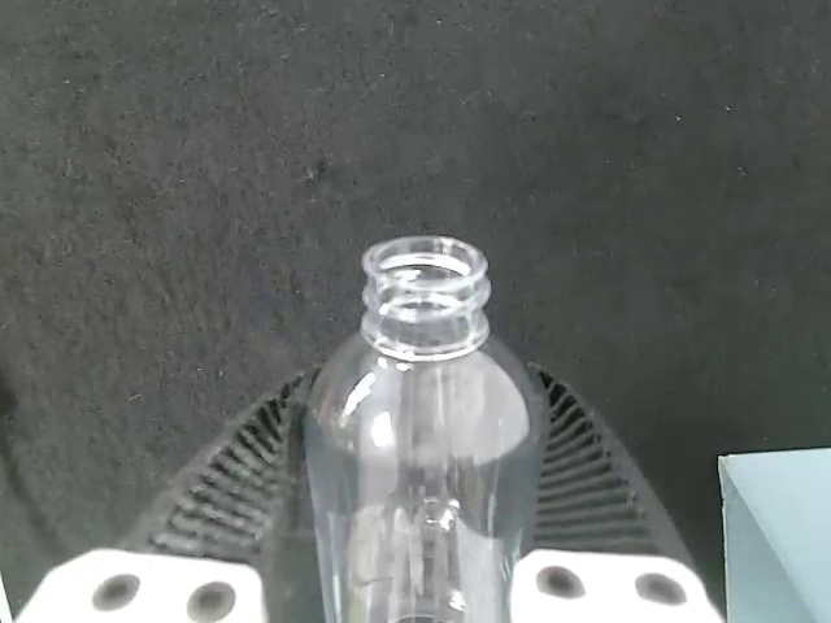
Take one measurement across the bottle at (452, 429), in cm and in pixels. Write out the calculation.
True size ≈ 4.4 cm
Edge pixels: (305, 429), (539, 429)
Size in pixels = 539 - 305 = 234 px
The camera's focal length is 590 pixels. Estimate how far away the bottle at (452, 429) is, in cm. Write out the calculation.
Distance = focal length × true size / size in pixels = 590 × 4.4 / 234 = 11.1 cm
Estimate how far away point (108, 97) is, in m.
0.23
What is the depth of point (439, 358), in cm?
10.7
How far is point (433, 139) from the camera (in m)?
0.23
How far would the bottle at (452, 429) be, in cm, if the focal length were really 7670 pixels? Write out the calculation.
Distance = focal length × true size / size in pixels = 7670 × 4.4 / 234 = 144.2 cm
